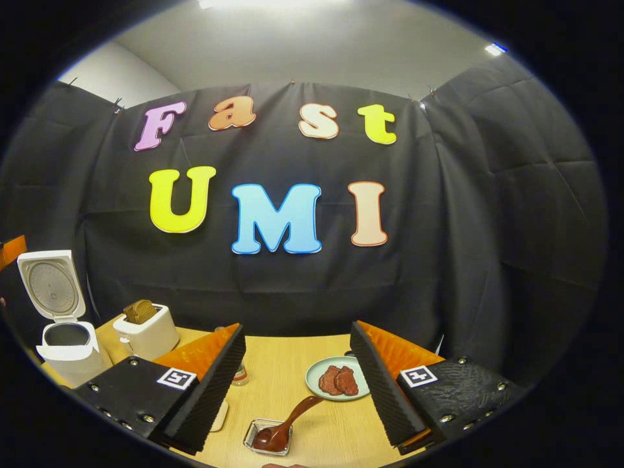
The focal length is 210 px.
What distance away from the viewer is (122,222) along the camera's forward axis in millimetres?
659

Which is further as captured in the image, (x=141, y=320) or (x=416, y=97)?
(x=416, y=97)

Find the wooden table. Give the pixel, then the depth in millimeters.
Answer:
[283,354], 563 millimeters

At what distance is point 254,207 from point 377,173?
22.12 inches

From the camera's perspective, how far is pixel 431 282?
83.0cm

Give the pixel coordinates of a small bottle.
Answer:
(239, 374)

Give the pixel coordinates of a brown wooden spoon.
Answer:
[296, 416]

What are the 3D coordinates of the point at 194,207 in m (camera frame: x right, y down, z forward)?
(-0.477, -0.124, 0.747)

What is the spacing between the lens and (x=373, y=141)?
0.90m

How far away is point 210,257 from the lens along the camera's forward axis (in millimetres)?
751

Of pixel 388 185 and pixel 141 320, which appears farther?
pixel 388 185

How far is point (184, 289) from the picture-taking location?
2.374 ft

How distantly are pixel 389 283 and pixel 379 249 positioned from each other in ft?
0.56

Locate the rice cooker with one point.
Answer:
(68, 348)

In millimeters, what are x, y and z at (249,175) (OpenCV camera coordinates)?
(-250, -271, 797)

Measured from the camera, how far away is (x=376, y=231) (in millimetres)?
848

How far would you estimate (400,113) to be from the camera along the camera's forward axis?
93.9cm

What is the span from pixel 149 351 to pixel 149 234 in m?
0.56

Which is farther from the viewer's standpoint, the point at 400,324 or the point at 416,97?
the point at 416,97

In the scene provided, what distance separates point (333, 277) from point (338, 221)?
0.25 meters

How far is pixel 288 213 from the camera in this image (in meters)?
0.80

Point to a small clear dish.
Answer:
[250,435]
